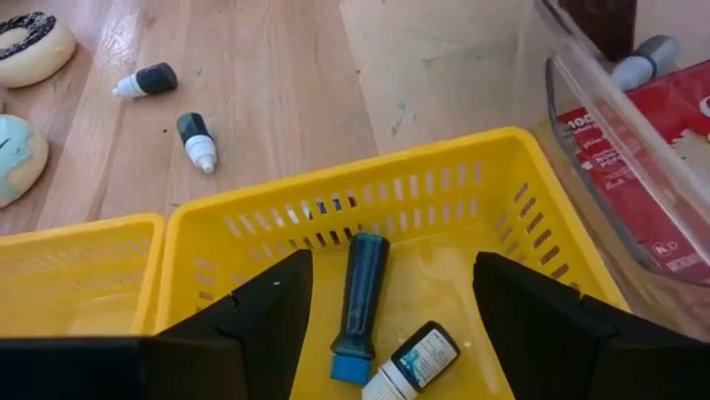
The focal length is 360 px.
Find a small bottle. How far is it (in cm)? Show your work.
Position in the image: (201, 149)
Opposite edges: (186, 148), (211, 137)
Span in pixels = sqrt((211 - 186)**2 + (148 - 137)**2) = 27 px
Actual span ~ 1.7 cm
Distance = focal length * actual span / span in pixels = 360 * 1.7 / 27 = 22.7 cm
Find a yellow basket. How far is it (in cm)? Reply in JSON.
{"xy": [462, 196], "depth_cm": 16.4}
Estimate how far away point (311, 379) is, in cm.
16.0
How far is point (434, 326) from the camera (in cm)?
15.0
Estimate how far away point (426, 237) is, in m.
0.18
